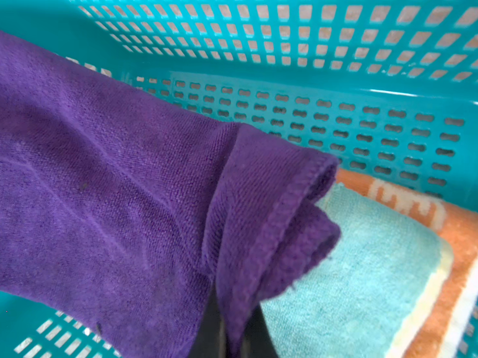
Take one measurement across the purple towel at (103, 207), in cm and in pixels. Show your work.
Physical size ≈ 14.9 cm
Edges: (65, 311), (147, 94)
Size in pixels = √((147 - 65)² + (311 - 94)²) = 232 px
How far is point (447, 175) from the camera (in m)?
0.142
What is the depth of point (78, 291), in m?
0.145
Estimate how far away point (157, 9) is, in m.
0.142
